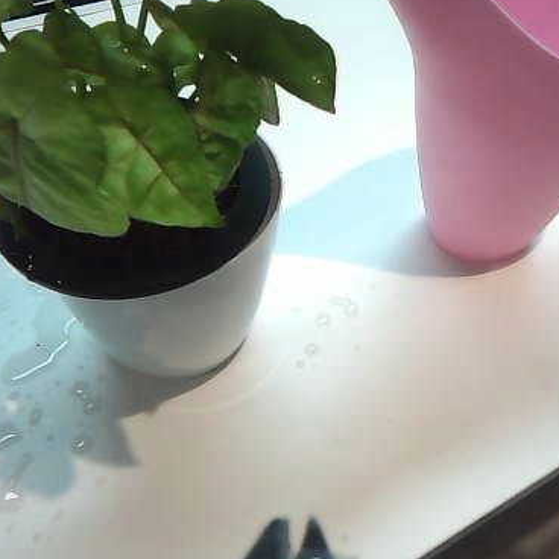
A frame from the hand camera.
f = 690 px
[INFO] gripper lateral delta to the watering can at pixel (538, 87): right 3.5 inches
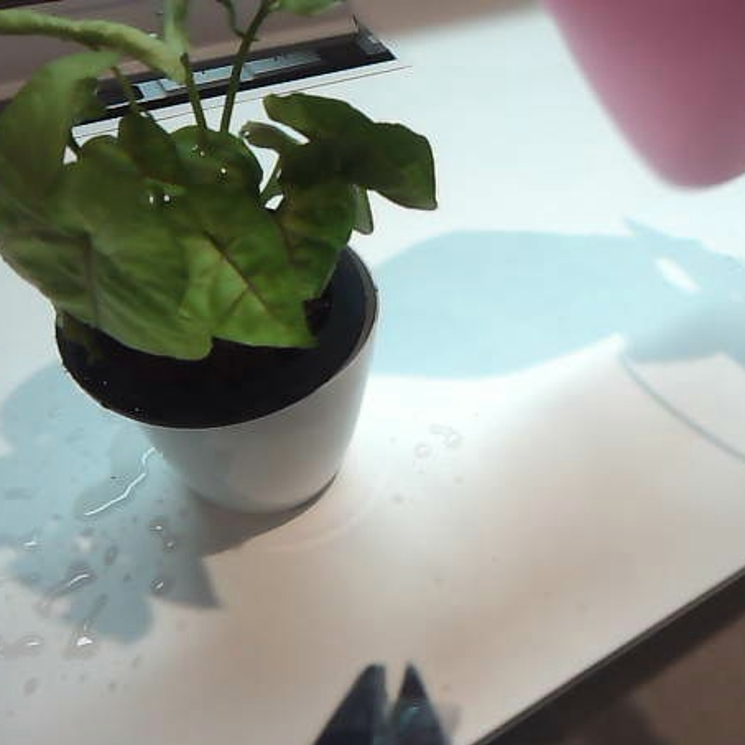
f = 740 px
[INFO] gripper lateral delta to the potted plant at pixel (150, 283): left 3.0 inches
